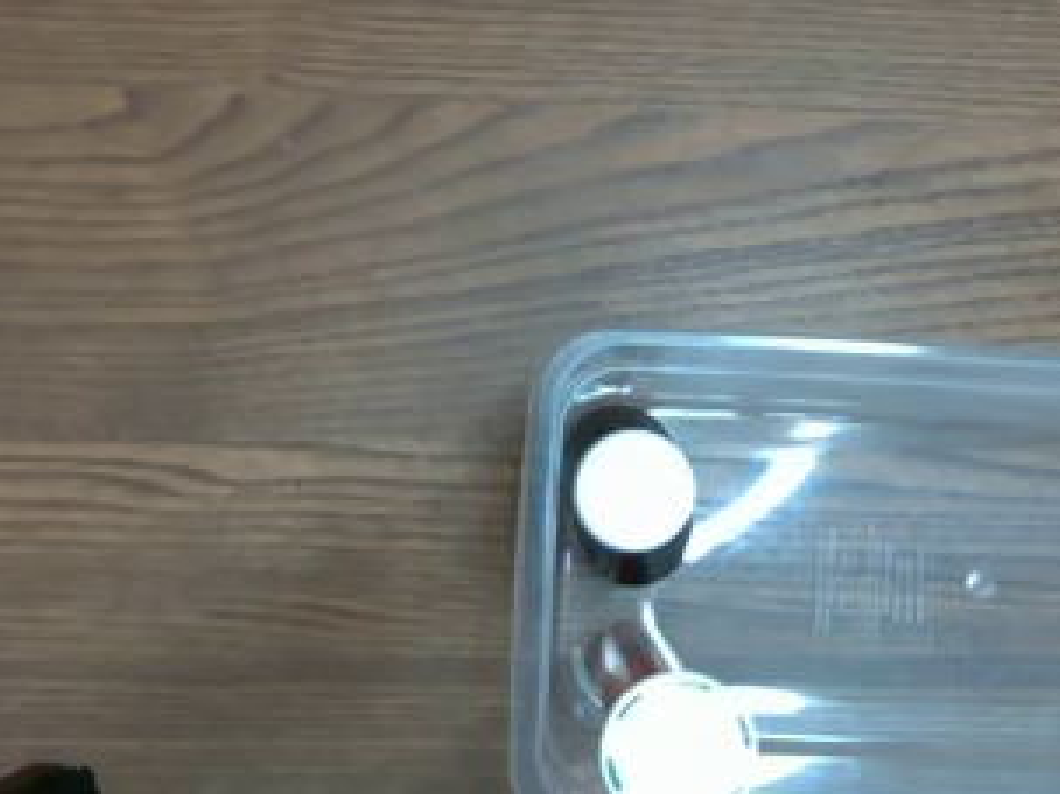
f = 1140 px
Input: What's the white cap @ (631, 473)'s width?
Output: 2.9 cm
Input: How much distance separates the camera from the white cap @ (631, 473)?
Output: 27.4 cm
